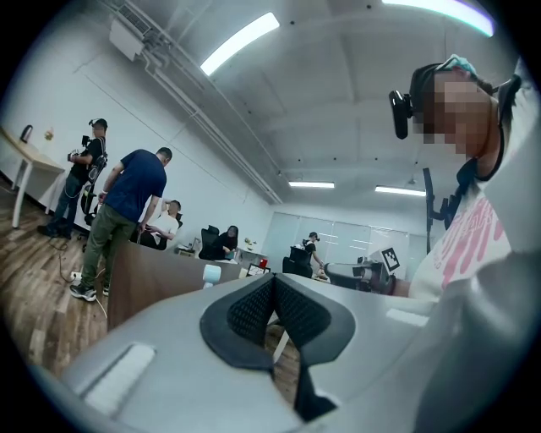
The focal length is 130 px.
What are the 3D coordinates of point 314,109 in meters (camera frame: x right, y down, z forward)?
(0.841, -2.100, 2.115)

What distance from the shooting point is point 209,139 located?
2.586m

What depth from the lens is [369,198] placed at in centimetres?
336.3

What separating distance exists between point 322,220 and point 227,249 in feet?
9.525

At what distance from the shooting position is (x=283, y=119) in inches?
101.42

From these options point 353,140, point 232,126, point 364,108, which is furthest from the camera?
point 232,126

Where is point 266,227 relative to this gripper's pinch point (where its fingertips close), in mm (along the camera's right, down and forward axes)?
(-234, 501, 4660)

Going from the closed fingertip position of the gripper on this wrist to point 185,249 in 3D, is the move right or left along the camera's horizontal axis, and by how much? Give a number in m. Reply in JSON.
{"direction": "left", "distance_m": 1.719}

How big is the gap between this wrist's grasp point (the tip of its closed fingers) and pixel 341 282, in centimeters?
22.9

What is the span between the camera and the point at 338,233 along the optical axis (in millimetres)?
3435

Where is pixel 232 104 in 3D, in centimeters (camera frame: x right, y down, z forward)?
(-94.9, -257.9, 243.0)

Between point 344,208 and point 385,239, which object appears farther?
point 344,208

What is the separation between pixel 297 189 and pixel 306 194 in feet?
1.310

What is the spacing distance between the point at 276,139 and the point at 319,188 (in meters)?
2.232

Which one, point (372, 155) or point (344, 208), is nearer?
point (372, 155)

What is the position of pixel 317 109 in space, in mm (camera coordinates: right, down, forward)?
(905, -2089, 2092)

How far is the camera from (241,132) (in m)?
2.990

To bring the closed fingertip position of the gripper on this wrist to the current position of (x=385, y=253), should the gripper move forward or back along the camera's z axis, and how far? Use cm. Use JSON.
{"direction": "forward", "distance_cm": 11.9}

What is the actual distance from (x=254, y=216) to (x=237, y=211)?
2.584 ft

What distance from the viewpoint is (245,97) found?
222.7 cm

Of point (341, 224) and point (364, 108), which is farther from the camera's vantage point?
point (341, 224)

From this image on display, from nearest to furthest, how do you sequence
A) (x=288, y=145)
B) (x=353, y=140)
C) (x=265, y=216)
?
(x=353, y=140)
(x=288, y=145)
(x=265, y=216)

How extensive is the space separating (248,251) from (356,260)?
3.053 metres

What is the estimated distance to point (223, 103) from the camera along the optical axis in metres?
2.224

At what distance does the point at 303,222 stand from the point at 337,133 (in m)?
2.747

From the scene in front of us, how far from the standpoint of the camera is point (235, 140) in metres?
3.046

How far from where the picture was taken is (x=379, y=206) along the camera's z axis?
3128 millimetres
